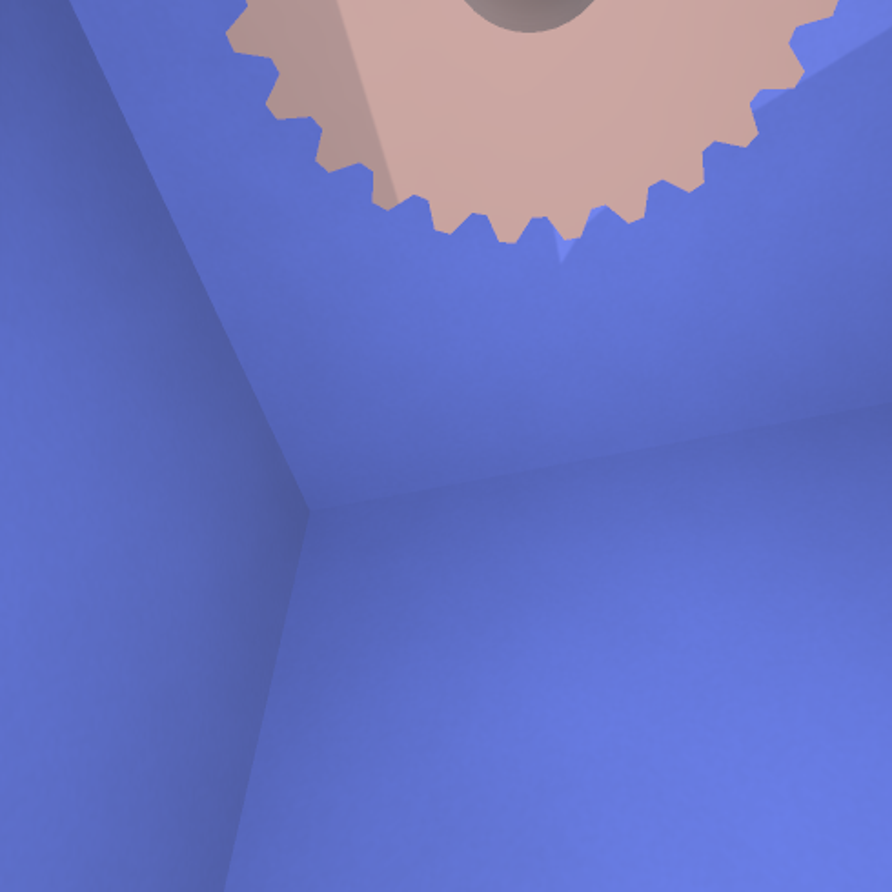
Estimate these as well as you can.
Looking at the image, how far left or right of the fingertips is the bin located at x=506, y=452? No need to be exact.
1cm to the right
left or right for the gear
[A] left [B] right
B
What depth would a depth sensor at the camera report for the gear?
[A] 2cm [B] 3cm [C] 1cm [D] 6cm
D
